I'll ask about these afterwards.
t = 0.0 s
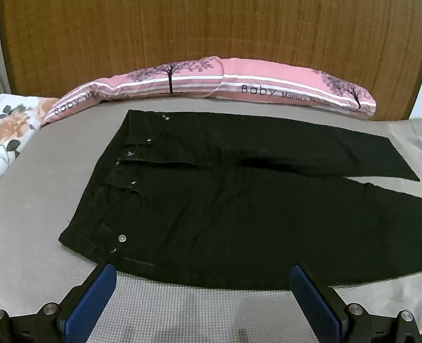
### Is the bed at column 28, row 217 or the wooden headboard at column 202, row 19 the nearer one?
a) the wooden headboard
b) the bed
b)

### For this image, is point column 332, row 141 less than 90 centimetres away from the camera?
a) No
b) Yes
b)

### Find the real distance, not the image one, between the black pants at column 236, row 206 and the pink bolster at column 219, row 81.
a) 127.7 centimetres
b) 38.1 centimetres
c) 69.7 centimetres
b)

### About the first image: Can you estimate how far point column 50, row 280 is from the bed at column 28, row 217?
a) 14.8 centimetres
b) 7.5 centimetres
a)

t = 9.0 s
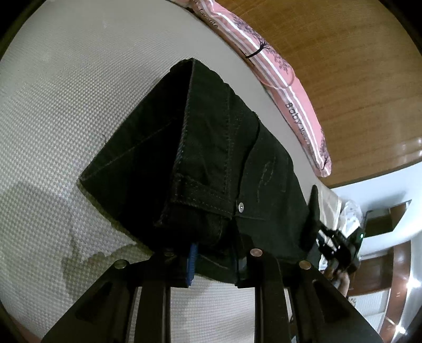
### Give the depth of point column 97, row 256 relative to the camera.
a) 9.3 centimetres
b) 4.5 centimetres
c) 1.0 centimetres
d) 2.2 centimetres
a)

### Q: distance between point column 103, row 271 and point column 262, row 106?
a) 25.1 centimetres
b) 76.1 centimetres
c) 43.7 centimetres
c)

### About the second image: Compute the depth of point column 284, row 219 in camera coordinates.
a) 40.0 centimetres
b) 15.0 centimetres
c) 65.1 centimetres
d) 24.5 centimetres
d)

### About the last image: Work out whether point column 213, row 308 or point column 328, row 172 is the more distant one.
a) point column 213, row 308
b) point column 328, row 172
b)

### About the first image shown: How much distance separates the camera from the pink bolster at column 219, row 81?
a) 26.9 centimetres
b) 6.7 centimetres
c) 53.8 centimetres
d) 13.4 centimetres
c)

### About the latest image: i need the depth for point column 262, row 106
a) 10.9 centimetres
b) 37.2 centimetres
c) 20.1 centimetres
b)

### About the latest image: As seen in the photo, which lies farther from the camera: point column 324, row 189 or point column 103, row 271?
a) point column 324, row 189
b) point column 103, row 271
a)

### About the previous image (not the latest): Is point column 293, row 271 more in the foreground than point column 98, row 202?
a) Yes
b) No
a)

